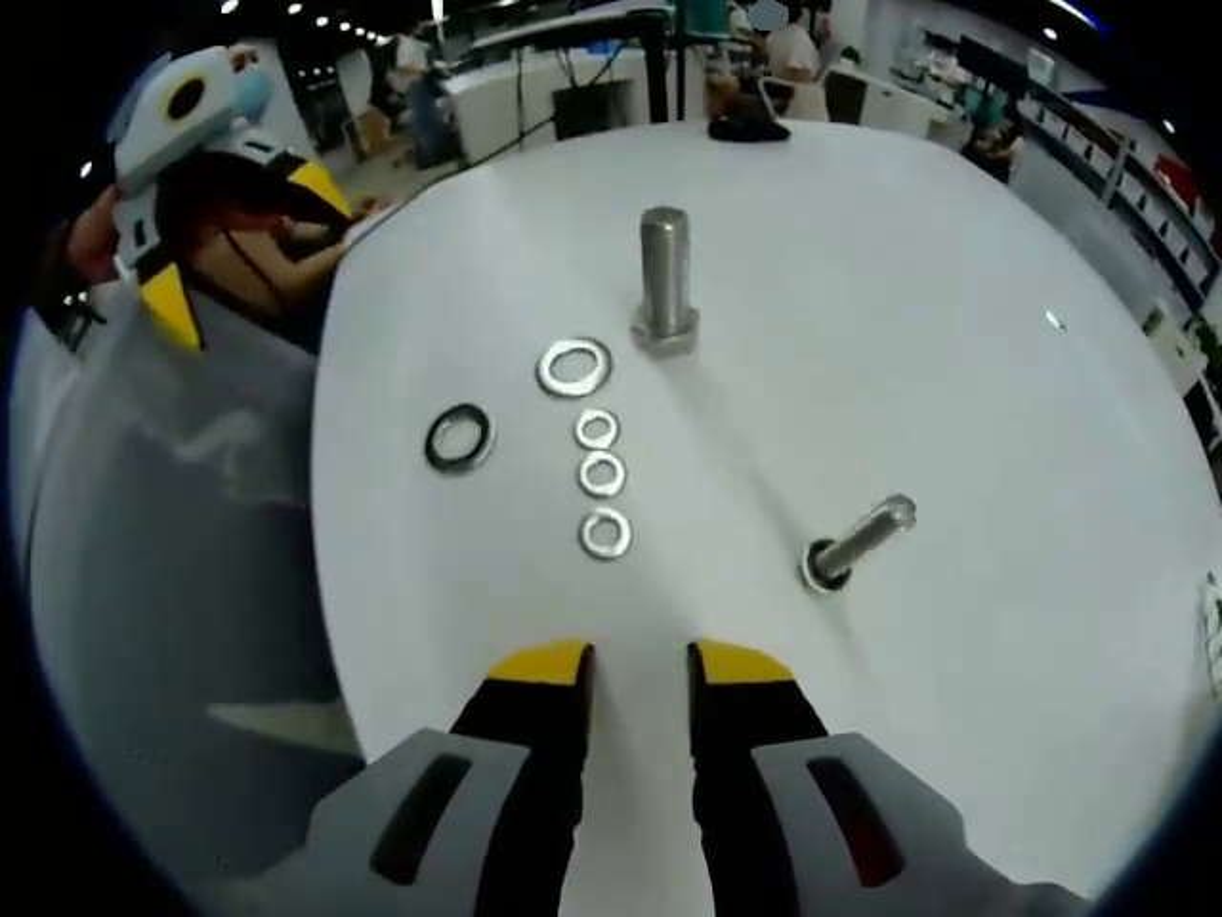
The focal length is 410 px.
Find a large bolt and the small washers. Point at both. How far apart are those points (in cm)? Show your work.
Large bolt: pixel (663, 277), depth ≈ 15.0 cm
Small washers: pixel (602, 476), depth ≈ 15.8 cm
Difference in the image plane ≈ 8.3 cm
Depth difference = 15.8 − 15.0 = 0.8 cm
Total distance = √(difference in the image plane² + depth difference²) = √(8.3² + 0.8²) = 8.3 cm
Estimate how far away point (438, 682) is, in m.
0.12
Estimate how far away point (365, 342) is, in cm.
21.6
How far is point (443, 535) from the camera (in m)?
0.15
